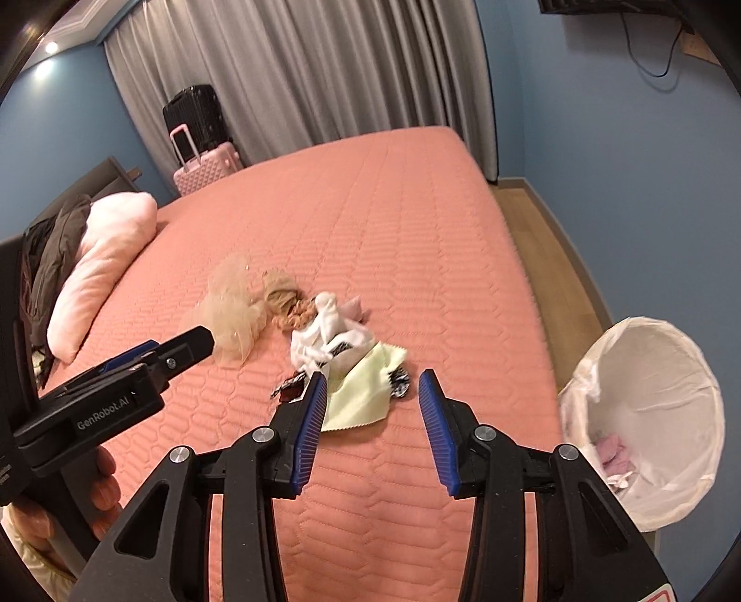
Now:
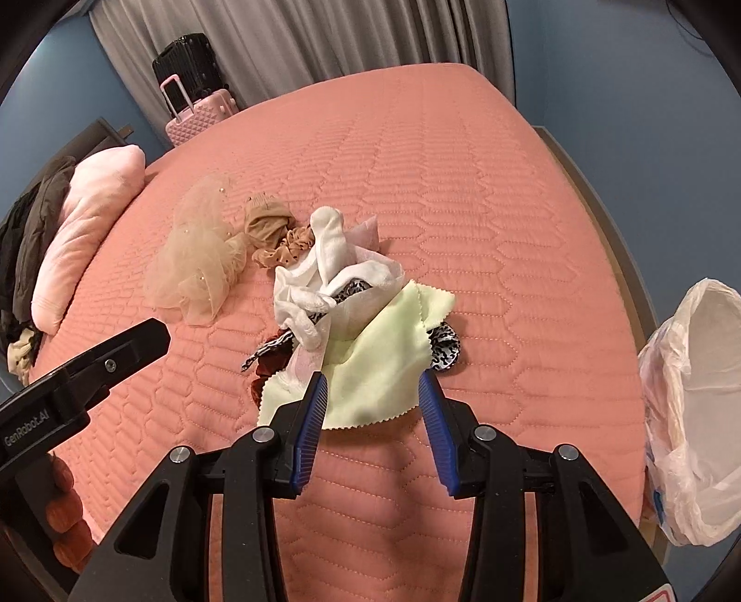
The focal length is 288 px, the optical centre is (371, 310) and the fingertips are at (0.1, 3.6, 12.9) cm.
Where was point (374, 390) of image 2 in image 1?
[354, 408]
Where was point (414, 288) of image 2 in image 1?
[380, 347]
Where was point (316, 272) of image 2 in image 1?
[318, 335]
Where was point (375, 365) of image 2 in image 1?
[355, 393]
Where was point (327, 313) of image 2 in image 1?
[327, 363]
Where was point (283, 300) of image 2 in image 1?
[300, 354]
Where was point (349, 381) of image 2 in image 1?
[339, 402]
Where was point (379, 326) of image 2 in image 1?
[358, 370]
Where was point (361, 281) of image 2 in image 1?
[347, 343]
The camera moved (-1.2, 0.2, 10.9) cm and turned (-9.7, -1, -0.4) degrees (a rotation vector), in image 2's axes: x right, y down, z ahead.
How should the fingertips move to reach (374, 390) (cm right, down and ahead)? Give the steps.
Match in image 1: (354, 408)
Lens distortion: too large to triangulate
Depth by eye ≈ 14.3 cm
Right of the camera = (x - centre x) * depth / focal length = (374 - 371) * 14.3 / 288 = 0.1 cm
Down from the camera = (y - centre y) * depth / focal length = (390 - 310) * 14.3 / 288 = 4.0 cm
Offset = (right, down, depth) - fingertips = (0.1, 4.0, 14.3) - (0.1, 3.6, 12.9) = (0.0, 0.4, 1.4) cm
Between the fingers? maybe
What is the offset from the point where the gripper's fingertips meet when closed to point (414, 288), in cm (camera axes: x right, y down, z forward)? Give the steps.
Match in image 1: (380, 347)
Lens distortion: small
With the camera's turn undone = (380, 347) rotated by (9.7, 1, 0.4) degrees = (385, 298)
Shift in x = 385 - 414 = -29 px
Pixels from centre = 385 - 371 = 14 px
Depth = (focal length * move right - pixels from centre * move ahead) / shift = (288 * (-1.2) - 14 * 10.9) / (-29) = (-345.6 - 152.6) / (-29) = -498.2 / (-29) = 17.2 cm
Right of the camera = (x - centre x) * depth / focal length = (414 - 371) * 17.2 / 288 = 2.6 cm
Down from the camera = (y - centre y) * depth / focal length = (288 - 310) * 17.2 / 288 = -1.3 cm
Offset = (right, down, depth) - fingertips = (2.6, -1.3, 17.2) - (0.1, 3.6, 12.9) = (2.5, -4.9, 4.3) cm
Between the fingers? no
